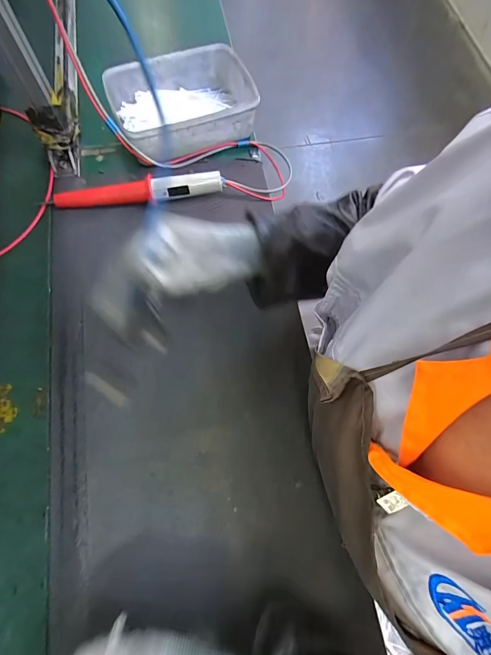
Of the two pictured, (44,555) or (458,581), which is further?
(44,555)

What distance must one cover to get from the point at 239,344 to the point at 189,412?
0.112m

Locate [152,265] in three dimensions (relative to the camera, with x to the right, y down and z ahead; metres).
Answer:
(-0.070, -0.046, 0.252)

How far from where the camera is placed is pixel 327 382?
27.2cm

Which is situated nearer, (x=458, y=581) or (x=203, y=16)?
(x=458, y=581)

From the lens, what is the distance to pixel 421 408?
19.7 centimetres

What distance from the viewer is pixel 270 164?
0.579 m

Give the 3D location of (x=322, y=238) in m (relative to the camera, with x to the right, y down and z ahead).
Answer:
(0.083, -0.096, 0.362)

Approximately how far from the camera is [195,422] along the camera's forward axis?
0.429 meters

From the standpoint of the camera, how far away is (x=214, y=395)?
0.445 meters

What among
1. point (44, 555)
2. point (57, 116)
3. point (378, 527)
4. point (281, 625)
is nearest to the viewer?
point (378, 527)

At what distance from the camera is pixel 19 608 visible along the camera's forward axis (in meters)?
0.341

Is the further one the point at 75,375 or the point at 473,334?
the point at 75,375

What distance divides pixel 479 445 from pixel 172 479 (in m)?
0.327

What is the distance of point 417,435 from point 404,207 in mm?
153

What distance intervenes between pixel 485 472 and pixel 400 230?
15.8 centimetres

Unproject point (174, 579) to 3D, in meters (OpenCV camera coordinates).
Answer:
(-0.078, 0.276, 0.354)

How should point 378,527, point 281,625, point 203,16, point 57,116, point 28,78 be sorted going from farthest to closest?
point 203,16
point 57,116
point 28,78
point 281,625
point 378,527

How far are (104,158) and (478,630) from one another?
0.696m

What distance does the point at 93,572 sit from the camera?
35.2 centimetres

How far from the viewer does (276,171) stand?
573 mm

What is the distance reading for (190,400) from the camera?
0.440m

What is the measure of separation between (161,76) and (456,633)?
77.8 centimetres
